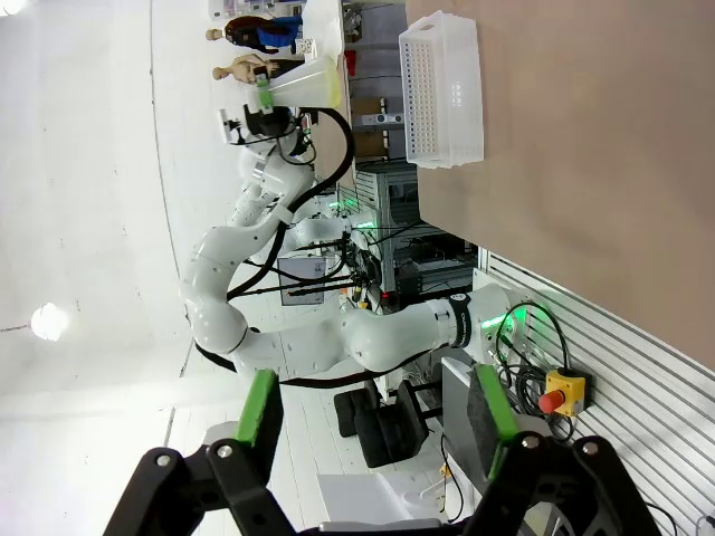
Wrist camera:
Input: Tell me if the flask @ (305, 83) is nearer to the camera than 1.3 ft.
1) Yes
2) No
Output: 2
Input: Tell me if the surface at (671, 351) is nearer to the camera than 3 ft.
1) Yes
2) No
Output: 1
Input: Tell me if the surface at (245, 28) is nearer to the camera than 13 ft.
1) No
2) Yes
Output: 2
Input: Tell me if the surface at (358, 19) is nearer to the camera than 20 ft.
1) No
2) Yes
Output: 2
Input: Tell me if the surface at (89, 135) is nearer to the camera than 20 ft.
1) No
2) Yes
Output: 2
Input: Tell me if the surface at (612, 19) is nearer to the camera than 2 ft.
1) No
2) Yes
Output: 2
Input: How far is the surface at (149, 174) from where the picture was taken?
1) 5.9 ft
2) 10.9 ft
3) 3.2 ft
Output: 2
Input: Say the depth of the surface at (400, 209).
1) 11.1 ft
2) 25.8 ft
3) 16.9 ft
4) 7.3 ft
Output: 4
